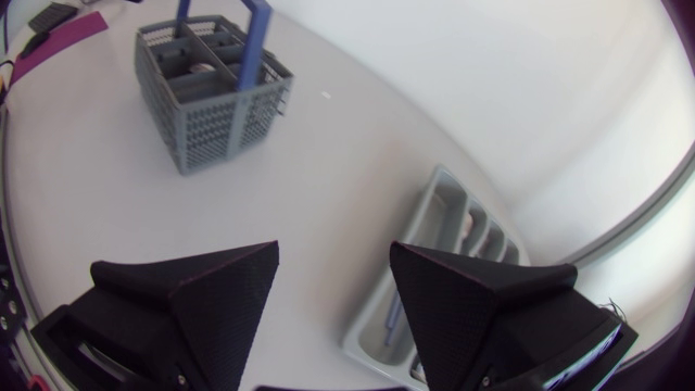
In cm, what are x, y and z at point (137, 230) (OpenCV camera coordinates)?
(-22.1, 5.3, 20.2)

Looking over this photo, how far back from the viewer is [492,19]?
1.432 ft

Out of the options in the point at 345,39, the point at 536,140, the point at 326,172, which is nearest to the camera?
the point at 326,172

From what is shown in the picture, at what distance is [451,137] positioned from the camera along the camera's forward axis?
26.74 inches

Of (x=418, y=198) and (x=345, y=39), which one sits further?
(x=345, y=39)

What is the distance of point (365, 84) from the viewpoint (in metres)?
0.615

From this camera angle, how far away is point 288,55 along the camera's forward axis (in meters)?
0.535

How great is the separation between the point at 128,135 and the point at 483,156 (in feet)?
2.773

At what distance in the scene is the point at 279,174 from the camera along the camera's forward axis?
334 mm

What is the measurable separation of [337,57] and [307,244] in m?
0.564

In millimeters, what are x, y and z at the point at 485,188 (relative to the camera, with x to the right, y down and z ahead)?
(419, 15, 610)

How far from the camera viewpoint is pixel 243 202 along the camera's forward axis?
287 millimetres

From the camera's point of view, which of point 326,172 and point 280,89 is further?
point 326,172

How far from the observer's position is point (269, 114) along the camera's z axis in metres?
0.300

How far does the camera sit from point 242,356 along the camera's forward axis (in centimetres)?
7.1

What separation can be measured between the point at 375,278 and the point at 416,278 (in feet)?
0.786

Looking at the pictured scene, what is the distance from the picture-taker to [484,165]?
669 millimetres

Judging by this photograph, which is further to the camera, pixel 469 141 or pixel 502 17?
pixel 469 141

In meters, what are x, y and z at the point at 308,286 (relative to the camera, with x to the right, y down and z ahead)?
(-0.033, 0.118, 0.264)

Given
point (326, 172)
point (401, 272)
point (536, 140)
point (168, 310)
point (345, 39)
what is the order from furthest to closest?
1. point (345, 39)
2. point (536, 140)
3. point (326, 172)
4. point (401, 272)
5. point (168, 310)

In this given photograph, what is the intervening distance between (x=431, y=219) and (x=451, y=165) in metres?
0.225

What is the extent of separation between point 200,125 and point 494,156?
0.745 meters

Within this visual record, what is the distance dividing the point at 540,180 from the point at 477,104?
323mm
